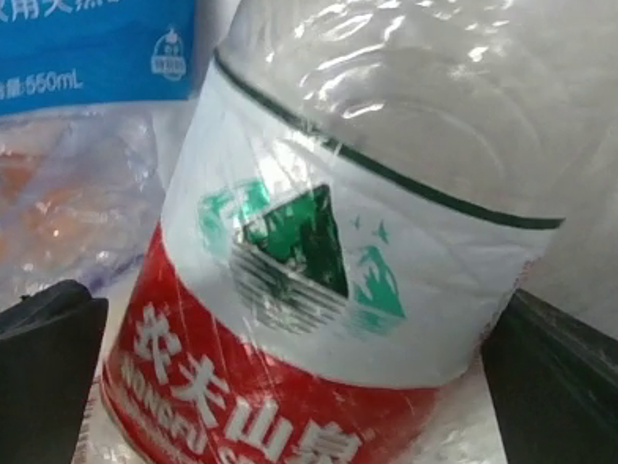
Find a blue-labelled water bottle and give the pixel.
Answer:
(3, 8)

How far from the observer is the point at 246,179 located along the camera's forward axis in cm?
10.6

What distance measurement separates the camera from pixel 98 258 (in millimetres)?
166

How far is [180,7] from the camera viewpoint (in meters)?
0.174

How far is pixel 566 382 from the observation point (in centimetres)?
10.4

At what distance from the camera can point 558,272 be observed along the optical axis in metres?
0.145

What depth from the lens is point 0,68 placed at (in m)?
0.160

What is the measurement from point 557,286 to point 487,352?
0.067 ft

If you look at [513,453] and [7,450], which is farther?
[513,453]

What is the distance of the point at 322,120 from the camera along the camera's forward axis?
0.356ft

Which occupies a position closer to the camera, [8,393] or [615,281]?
[8,393]

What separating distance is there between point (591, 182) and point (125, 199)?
10.9 cm

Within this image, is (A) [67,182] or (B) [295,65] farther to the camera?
(A) [67,182]

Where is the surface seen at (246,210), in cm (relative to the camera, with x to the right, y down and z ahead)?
(-1.0, -0.3, 10.7)

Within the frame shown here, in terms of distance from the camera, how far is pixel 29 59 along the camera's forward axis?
0.161m

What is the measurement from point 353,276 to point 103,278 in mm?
85

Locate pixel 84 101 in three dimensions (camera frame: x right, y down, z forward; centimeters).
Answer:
(-5.4, -3.1, 16.3)

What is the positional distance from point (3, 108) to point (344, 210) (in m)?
0.100
